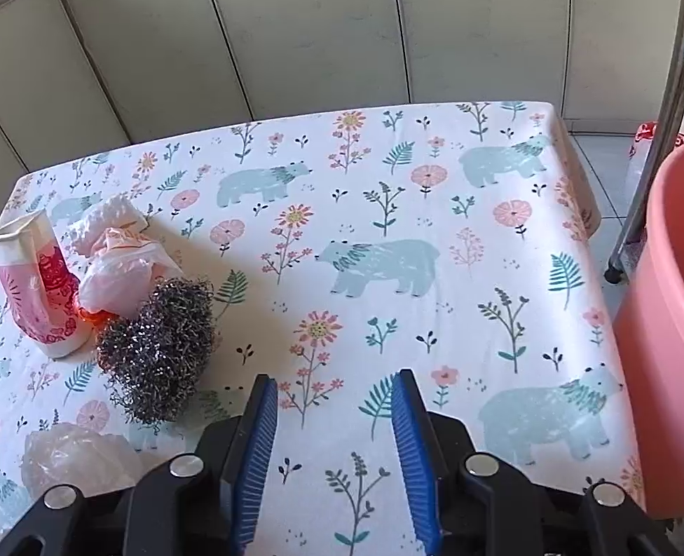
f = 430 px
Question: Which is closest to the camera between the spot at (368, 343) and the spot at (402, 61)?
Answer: The spot at (368, 343).

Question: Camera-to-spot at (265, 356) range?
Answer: 206 mm.

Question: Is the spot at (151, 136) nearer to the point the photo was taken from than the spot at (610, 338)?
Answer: No.

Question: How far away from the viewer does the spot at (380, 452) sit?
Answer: 167 mm.

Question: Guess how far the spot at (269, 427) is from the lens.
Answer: 105 mm.

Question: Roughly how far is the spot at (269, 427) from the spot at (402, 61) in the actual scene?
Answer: 959 mm.

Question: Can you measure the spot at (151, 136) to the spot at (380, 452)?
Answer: 1159 mm.

